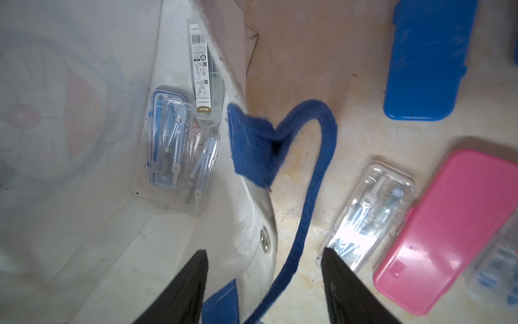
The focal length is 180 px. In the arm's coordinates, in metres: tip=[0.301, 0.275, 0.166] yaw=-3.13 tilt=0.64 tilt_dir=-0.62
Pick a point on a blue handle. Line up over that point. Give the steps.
Blue handle: at (316, 180)
Going straight down, the gripper lands at: (323, 192)
Offset right in the image: about -0.009 m
Offset up in the image: about 0.014 m
Image right, in the arm's axes = (cos(yaw), sin(yaw)) = (cos(-3.13), sin(-3.13)) = (-1.000, -0.012)
Image up, in the arm's axes = (-sin(yaw), cos(yaw)) = (0.012, -1.000)
Move = offset right * image right + offset up * image up = -0.009 * (-1.000, -0.012) + 0.014 * (0.012, -1.000) = (0.009, -0.014) m
Target = tip + move = (0.301, 0.275) + (0.009, -0.014) = (0.310, 0.261) m
Length of the move = sqrt(0.009^2 + (-0.014)^2) = 0.017 m
Lined up to begin with (within 0.02 m)? 0.017 < 0.02, so yes
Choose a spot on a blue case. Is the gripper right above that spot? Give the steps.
Blue case: at (428, 56)
Going straight down, the gripper lands at: (323, 192)
Offset right in the image: about 0.086 m
Offset up in the image: about 0.129 m
Image right, in the arm's axes = (cos(yaw), sin(yaw)) = (cos(-3.13), sin(-3.13)) = (-1.000, -0.012)
Image up, in the arm's axes = (-sin(yaw), cos(yaw)) = (0.012, -1.000)
Move = offset right * image right + offset up * image up = 0.086 * (-1.000, -0.012) + 0.129 * (0.012, -1.000) = (-0.084, -0.130) m
Target = tip + move = (0.301, 0.275) + (-0.084, -0.130) = (0.217, 0.145) m
Length of the move = sqrt((-0.084)^2 + (-0.130)^2) = 0.155 m
Lined up (within 0.02 m)? 0.155 >= 0.02, so no
